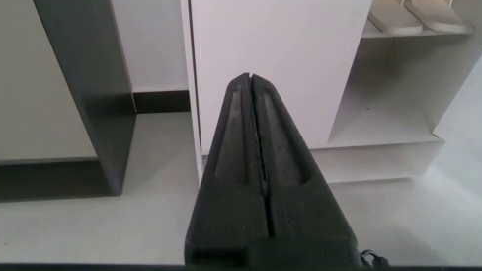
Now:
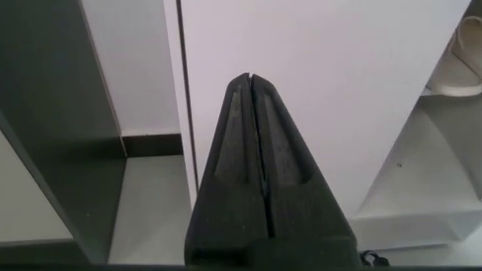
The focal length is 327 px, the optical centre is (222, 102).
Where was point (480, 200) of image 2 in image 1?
[431, 133]
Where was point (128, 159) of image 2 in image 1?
[138, 115]
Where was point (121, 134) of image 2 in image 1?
[133, 90]
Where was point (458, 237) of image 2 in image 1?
[418, 171]
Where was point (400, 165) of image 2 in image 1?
[368, 108]
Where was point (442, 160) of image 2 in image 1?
[404, 105]
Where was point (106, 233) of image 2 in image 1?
[121, 166]
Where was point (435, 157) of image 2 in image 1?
[398, 103]
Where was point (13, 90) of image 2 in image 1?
[60, 19]
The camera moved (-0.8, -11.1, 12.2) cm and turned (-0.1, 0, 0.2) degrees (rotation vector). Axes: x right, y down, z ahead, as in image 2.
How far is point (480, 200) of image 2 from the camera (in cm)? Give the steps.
In image 1: (431, 133)
Lens distortion: small
With the camera's turn undone = (431, 133) rotated by (0.1, 0, -0.2) degrees = (431, 132)
Disparity in y = 132 - 200 = -68 px
Pixels from centre = 132 - 102 = 30 px
Depth = (focal length * move down - pixels from centre * move ahead) / disparity = (327 * (-11.1) - 30 * 12.2) / (-68) = (-3629.7 - 366) / (-68) = -3995.7 / (-68) = 58.8 cm
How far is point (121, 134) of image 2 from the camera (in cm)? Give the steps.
In image 1: (133, 90)
Lens distortion: small
With the camera's turn undone = (133, 90) rotated by (0.1, 0, -0.2) degrees = (133, 90)
Disparity in y = 90 - 134 = -44 px
Pixels from centre = 90 - 102 = -12 px
Depth = (focal length * move down - pixels from centre * move ahead) / disparity = (327 * (-11.1) - (-12) * 12.2) / (-44) = (-3629.7 - (-146.4)) / (-44) = -3483.3 / (-44) = 79.2 cm
